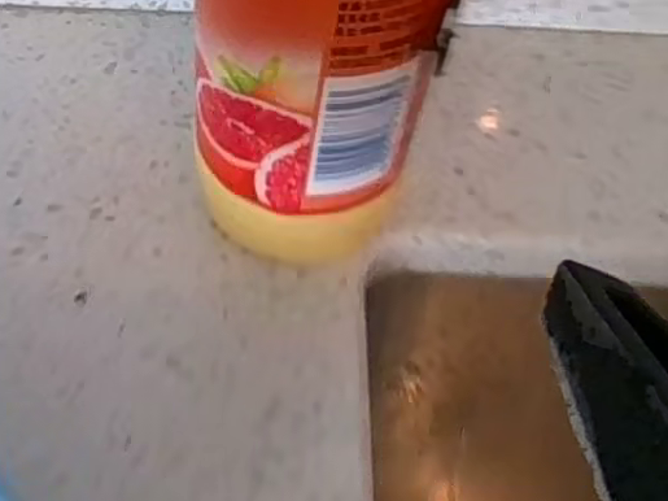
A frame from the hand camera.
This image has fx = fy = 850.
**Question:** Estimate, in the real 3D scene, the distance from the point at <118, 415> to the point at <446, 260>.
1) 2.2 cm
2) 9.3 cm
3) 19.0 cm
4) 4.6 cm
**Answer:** 2

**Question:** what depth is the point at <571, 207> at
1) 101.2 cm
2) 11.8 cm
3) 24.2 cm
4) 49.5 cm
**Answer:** 3

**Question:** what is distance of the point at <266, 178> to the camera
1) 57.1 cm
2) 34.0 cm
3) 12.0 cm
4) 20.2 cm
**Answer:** 4

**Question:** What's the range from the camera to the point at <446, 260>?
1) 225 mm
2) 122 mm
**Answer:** 1

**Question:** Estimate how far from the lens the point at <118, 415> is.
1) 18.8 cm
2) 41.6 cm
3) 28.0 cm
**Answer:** 1

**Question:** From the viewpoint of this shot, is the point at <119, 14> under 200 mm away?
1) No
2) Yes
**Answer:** 1

